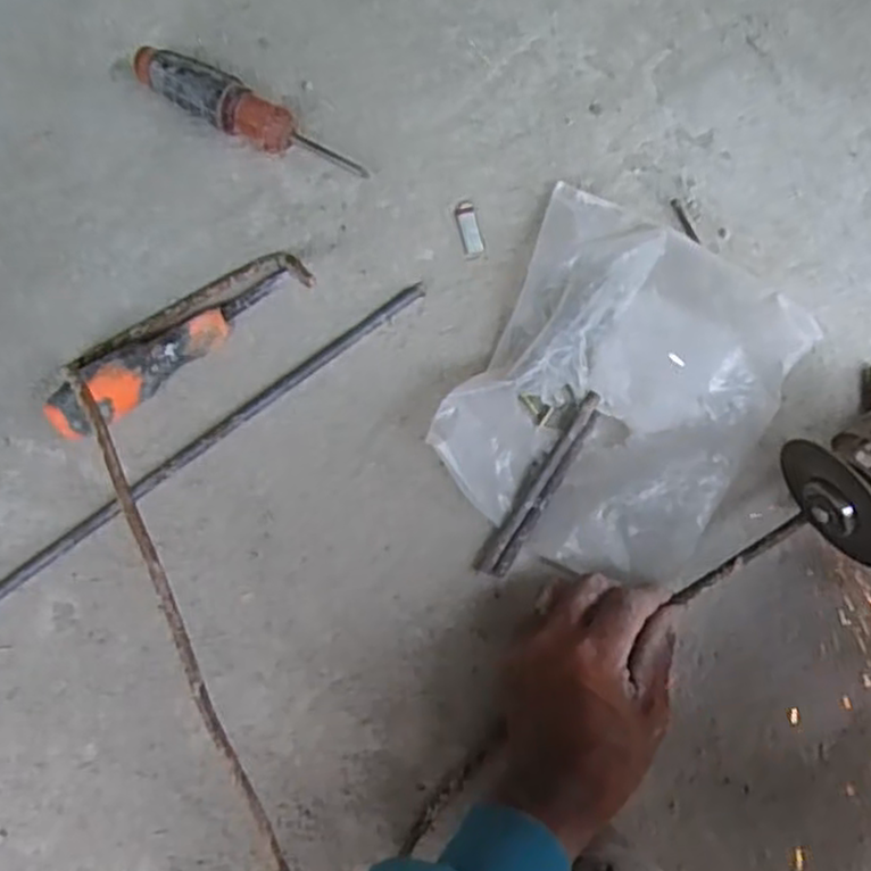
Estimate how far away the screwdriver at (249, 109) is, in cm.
51.3
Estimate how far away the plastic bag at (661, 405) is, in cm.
47.3
